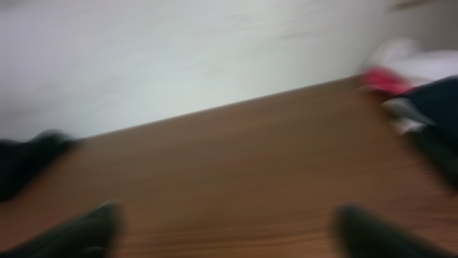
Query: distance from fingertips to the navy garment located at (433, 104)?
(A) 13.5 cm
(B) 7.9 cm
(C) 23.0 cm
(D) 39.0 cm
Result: D
